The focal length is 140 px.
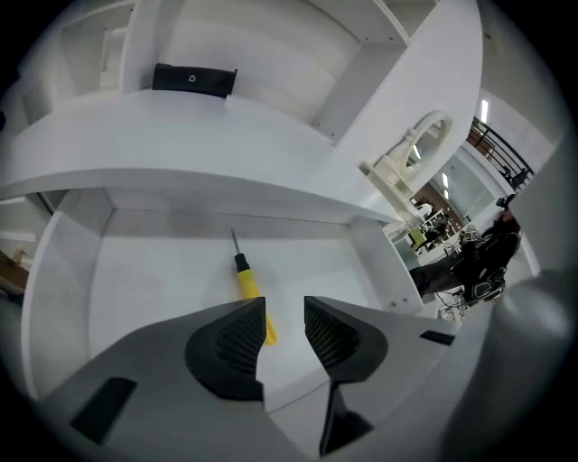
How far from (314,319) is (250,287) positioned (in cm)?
9.3

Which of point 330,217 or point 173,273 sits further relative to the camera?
point 330,217

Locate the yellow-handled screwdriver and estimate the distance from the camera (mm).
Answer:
[246,288], 150 mm

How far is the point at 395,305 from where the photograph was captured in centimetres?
25.2

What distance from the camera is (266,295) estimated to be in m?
0.168

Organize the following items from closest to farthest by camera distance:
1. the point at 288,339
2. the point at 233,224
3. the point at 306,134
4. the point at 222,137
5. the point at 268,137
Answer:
the point at 222,137, the point at 288,339, the point at 268,137, the point at 233,224, the point at 306,134

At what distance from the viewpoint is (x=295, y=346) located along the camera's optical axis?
5.66 inches

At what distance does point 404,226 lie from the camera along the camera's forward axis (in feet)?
3.149

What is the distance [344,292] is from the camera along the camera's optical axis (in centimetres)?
23.1

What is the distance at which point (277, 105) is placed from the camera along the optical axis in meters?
0.440

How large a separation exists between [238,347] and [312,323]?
0.050m

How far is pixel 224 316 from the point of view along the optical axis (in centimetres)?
6.7

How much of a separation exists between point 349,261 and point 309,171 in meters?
0.227

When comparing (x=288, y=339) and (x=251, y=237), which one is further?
(x=251, y=237)

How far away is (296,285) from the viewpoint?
19.7cm

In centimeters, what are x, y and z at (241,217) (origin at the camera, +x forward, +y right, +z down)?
(21.9, -7.7, -2.2)

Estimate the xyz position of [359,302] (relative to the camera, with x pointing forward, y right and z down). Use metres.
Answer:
(0.234, 0.143, 0.142)

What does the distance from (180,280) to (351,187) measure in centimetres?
26.8
